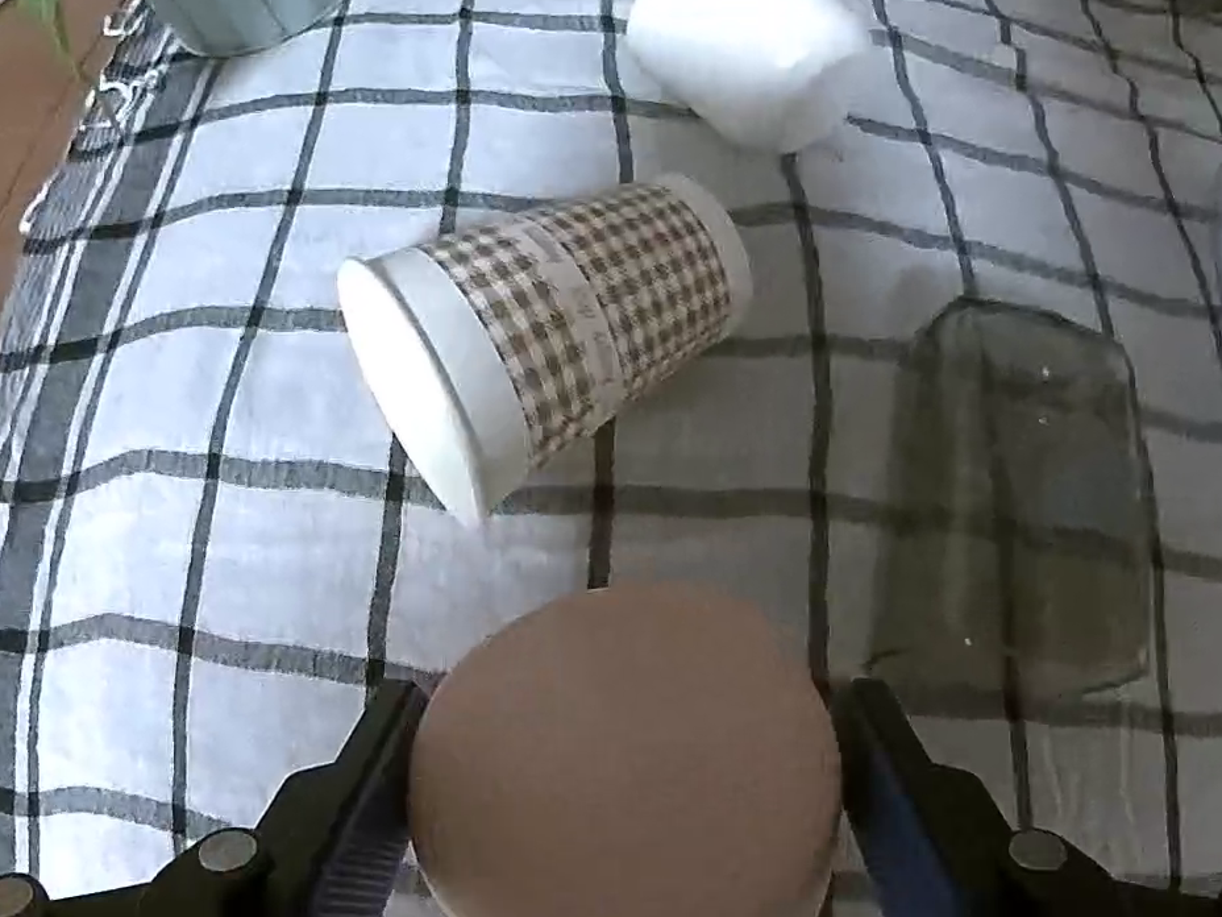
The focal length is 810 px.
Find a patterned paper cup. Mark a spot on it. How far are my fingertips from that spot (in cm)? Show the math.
Where the fingertips would meet: pixel (628, 698), depth ≈ 13.1 cm
Patterned paper cup: pixel (504, 339), depth ≈ 17.0 cm
Forward = object depth − fingertip depth = 17.0 − 13.1 = 3.9 cm
Right of the fingertips ≈ -2.7 cm
Down from the fingertips ≈ -6.6 cm
Total distance = √(forward² + right² + down²) = √(3.9² + (-2.7)² + (-6.6)²) = 8.1 cm
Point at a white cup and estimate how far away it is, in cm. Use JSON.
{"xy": [731, 24], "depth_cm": 22.6}
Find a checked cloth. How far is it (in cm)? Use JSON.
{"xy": [190, 547], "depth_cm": 21.7}
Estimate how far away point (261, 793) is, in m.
0.195
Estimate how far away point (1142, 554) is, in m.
0.220
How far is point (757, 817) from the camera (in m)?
0.092
